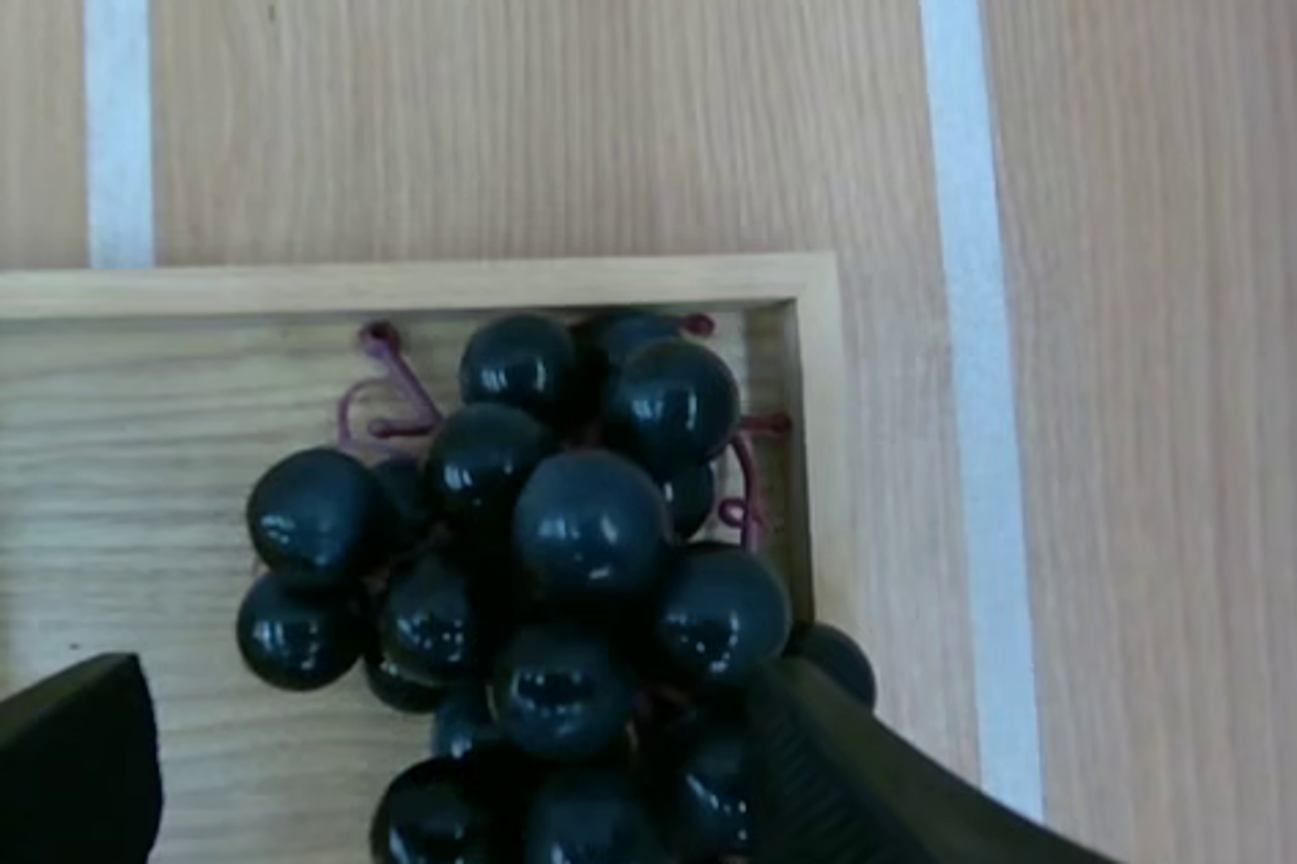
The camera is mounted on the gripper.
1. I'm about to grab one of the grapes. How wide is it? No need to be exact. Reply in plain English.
2 cm wide.
